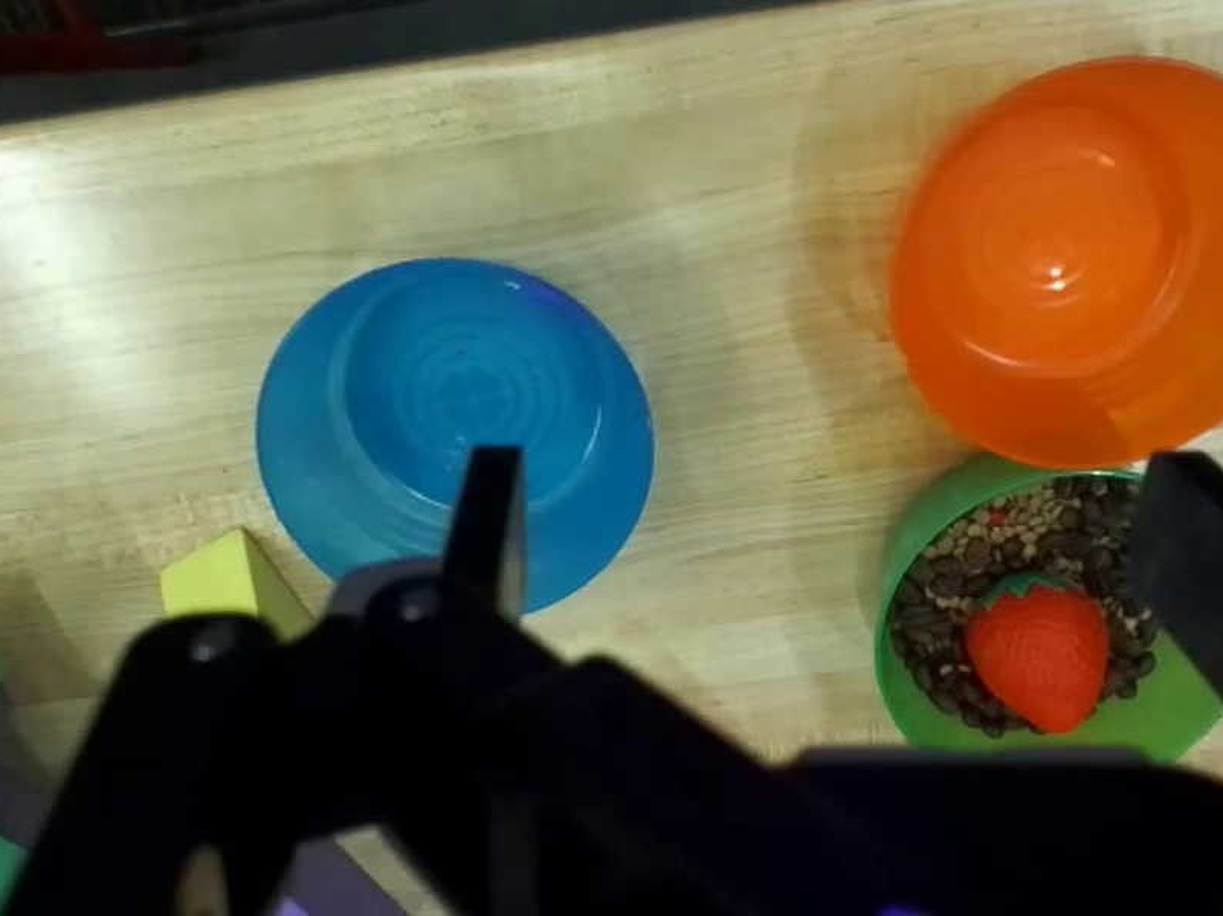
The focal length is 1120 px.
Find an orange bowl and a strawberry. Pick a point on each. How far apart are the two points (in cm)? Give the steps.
Orange bowl: pixel (1110, 238), depth ≈ 35.8 cm
Strawberry: pixel (1035, 631), depth ≈ 35.5 cm
Difference across the image ≈ 12.7 cm
Depth difference = 35.8 − 35.5 = 0.3 cm
Straight-line distance = √(difference across the image² + depth difference²) = √(12.7² + 0.3²) = 12.7 cm
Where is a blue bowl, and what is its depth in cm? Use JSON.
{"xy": [446, 356], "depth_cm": 37.0}
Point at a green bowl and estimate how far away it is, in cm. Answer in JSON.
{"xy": [1152, 722], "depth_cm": 37.6}
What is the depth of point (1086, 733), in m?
0.39
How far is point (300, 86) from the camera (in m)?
0.35
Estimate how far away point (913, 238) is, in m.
0.34
